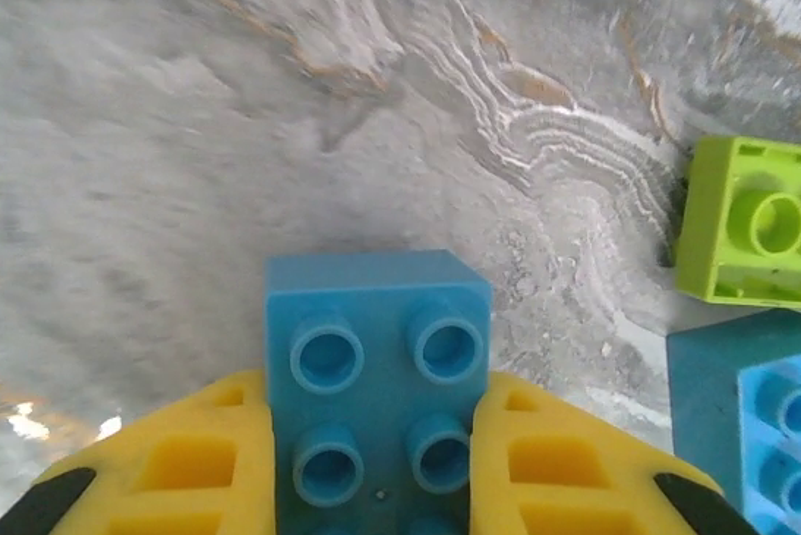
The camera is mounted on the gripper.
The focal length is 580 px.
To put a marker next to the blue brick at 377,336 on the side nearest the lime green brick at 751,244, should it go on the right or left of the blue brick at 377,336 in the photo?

right

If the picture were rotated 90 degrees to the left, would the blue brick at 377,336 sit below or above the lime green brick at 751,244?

below

